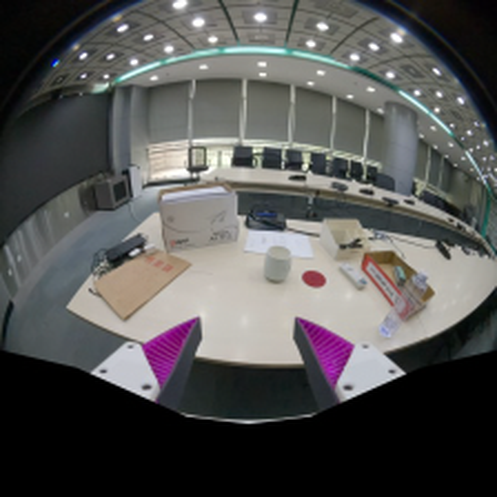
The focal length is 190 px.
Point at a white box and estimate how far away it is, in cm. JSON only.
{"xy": [198, 216], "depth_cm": 73.7}
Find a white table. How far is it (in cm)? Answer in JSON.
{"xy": [222, 311], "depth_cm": 53.4}
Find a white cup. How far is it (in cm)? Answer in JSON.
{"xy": [278, 262], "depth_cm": 60.6}
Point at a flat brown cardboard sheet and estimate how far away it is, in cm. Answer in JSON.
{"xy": [143, 282], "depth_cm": 59.6}
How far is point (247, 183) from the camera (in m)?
1.996
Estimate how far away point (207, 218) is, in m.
0.756
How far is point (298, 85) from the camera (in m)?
3.790
